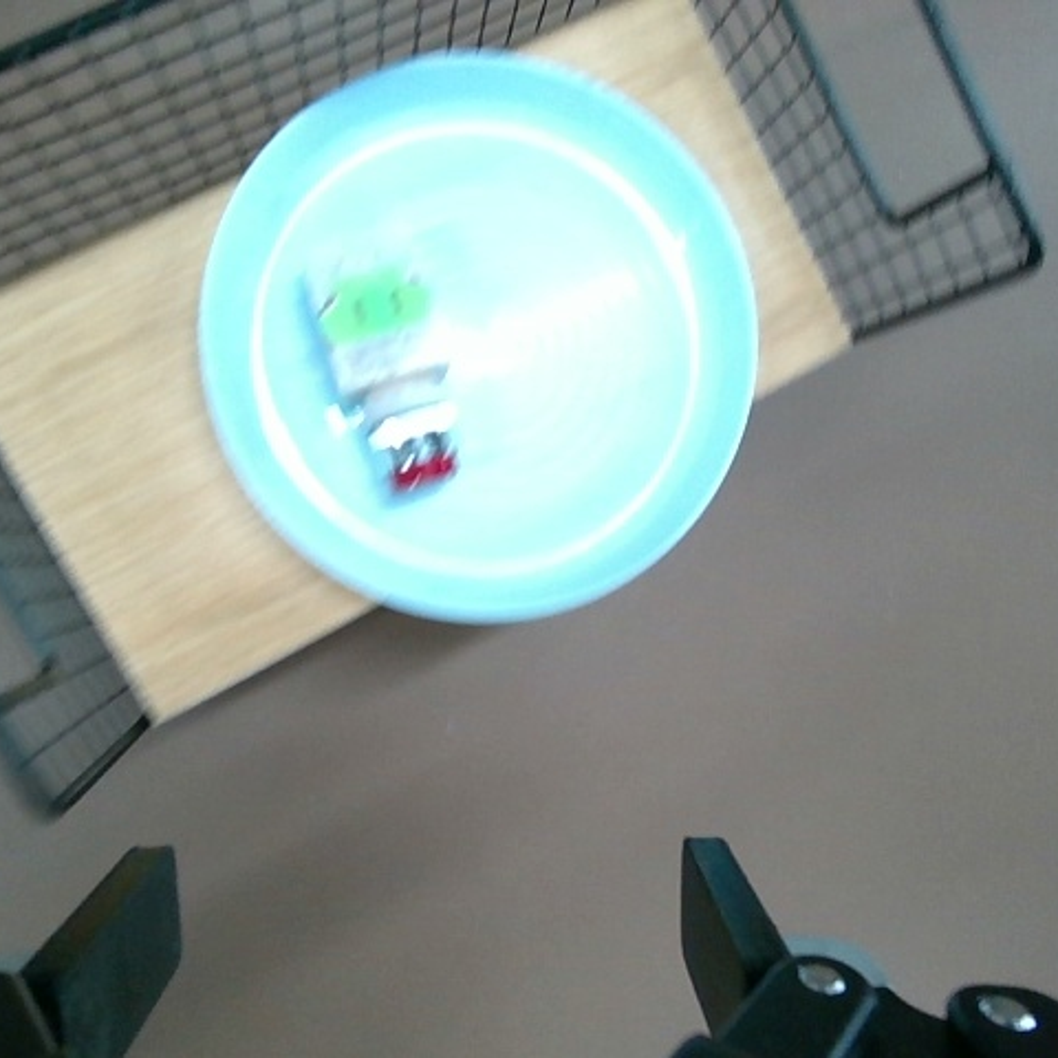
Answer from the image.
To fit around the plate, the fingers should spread nineteen centimetres.
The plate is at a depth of thirty-one centimetres.
